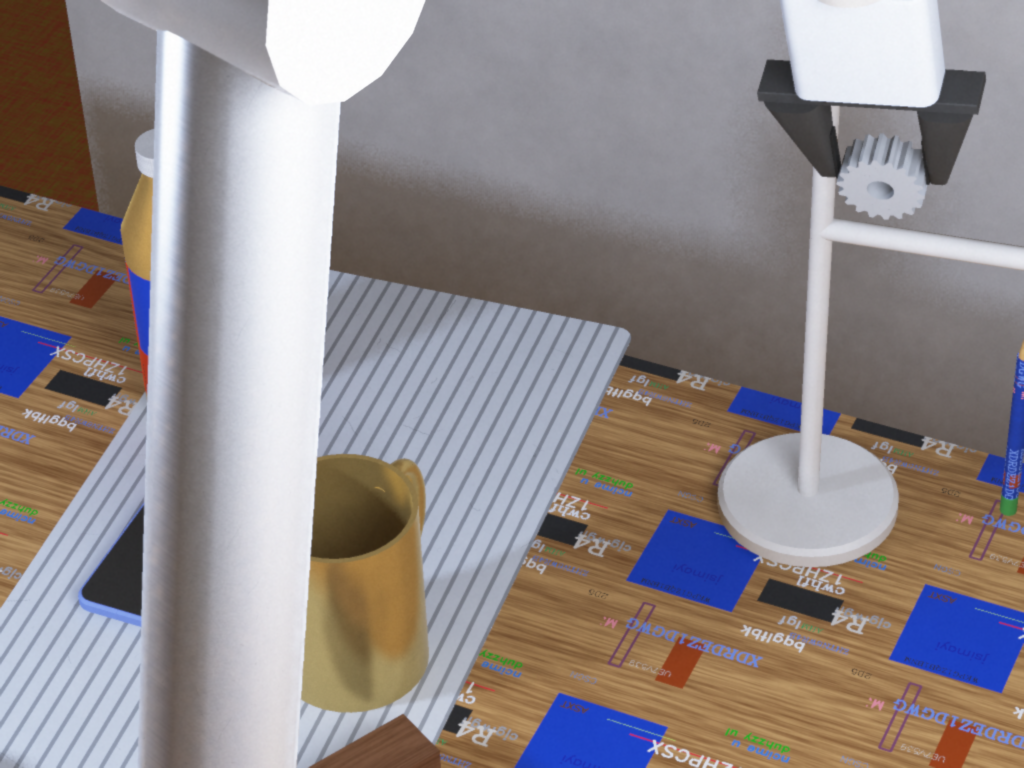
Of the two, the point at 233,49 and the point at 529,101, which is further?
the point at 529,101

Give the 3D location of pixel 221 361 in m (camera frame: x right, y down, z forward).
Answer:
(-0.092, -0.007, 0.900)

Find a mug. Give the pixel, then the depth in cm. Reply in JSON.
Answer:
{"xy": [368, 591], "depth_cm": 145.0}

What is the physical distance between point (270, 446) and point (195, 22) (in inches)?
6.14

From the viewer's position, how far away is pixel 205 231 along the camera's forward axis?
877 millimetres

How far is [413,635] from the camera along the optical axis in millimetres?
1495

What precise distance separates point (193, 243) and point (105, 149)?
1.42m

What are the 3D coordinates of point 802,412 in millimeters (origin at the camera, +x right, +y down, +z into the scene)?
(160, 16, 1563)

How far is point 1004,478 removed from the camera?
5.043 ft

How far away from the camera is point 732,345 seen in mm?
2116

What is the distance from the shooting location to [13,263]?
5.921 ft

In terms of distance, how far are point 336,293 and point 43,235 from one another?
0.666ft

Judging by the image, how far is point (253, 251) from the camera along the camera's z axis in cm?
87.9

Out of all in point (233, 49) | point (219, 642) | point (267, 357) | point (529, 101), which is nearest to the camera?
point (233, 49)

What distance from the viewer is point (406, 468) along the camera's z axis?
1511 millimetres

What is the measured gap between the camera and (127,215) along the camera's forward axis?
5.260 feet

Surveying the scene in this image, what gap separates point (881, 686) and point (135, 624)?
0.41 metres

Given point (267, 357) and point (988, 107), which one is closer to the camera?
point (267, 357)
